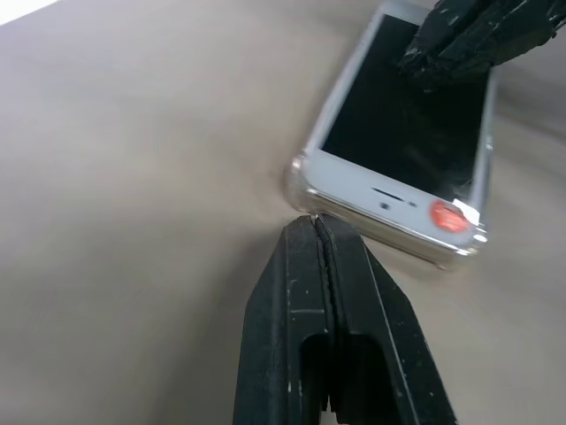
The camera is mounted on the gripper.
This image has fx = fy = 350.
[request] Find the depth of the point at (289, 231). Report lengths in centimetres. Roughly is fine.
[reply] ~10cm
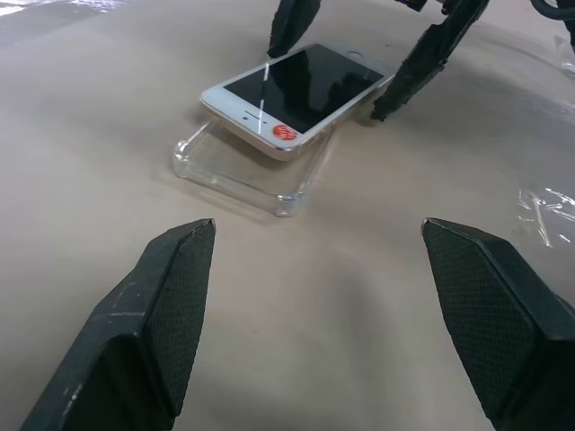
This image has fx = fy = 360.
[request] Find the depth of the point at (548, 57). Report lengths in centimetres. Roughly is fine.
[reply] ~31cm
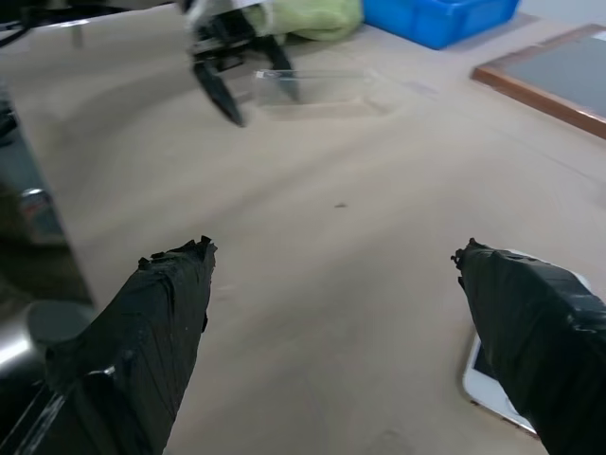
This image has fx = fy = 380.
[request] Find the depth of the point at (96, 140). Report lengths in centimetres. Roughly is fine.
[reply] ~35cm
